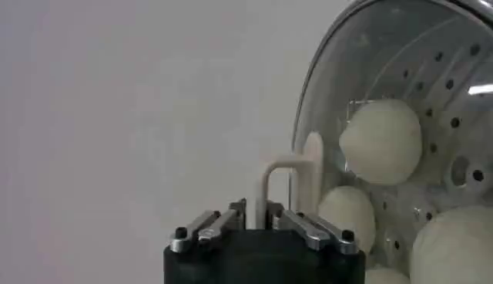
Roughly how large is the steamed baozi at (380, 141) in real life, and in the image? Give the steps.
Actual span ≈ 7.6 cm
Edges: (380, 99), (380, 184)
Apparent span = 184 − 99 = 85 px
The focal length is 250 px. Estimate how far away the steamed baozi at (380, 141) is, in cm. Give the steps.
Distance = focal length × actual span ÷ apparent span = 250 × 7.6 ÷ 85 = 22.4 cm
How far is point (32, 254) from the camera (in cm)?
53.9
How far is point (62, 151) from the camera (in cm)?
50.8
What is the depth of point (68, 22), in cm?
47.0
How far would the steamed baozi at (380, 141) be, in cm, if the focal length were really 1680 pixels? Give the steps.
Distance = focal length × actual span ÷ apparent span = 1680 × 7.6 ÷ 85 = 150.2 cm
